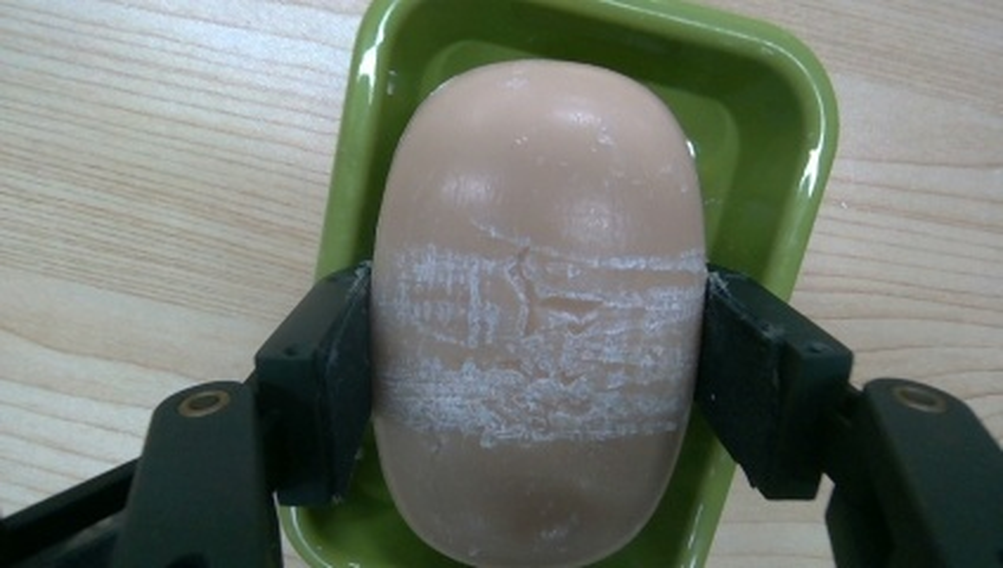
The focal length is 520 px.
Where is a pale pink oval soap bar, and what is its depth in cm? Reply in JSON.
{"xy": [540, 268], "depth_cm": 7.4}
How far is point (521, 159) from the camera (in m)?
0.073
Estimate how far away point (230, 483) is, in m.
0.053
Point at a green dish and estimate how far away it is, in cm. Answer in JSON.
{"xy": [736, 76], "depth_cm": 10.4}
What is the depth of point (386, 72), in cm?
8.4
